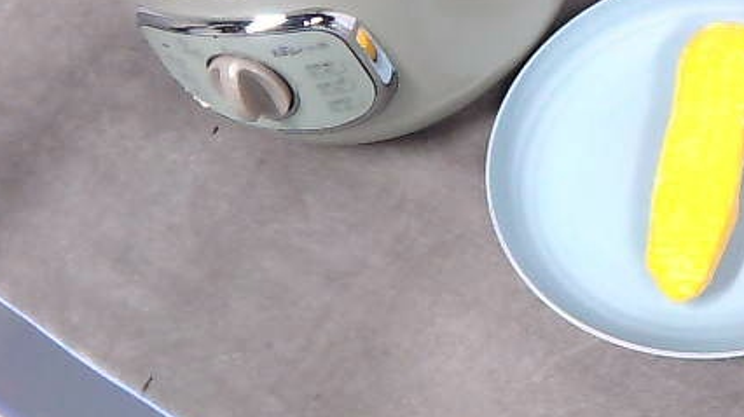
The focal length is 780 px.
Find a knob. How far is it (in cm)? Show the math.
Location: (248, 84)
Endpoints: (218, 56), (282, 120)
Size in the image = √((282 - 218)² + (120 - 56)²) = 91 px
True size ≈ 4.0 cm
Distance from the camera = focal length · true size / size in the image = 780 · 4.0 / 91 = 34.3 cm
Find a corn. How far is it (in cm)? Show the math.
Location: (725, 58)
Endpoints: (671, 300), (735, 22)
Size in the image = √((735 - 671)² + (300 - 22)²) = 285 px
True size ≈ 13.1 cm
Distance from the camera = focal length · true size / size in the image = 780 · 13.1 / 285 = 35.9 cm
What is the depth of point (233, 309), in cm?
42.8
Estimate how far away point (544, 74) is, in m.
0.402
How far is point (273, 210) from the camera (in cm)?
44.3
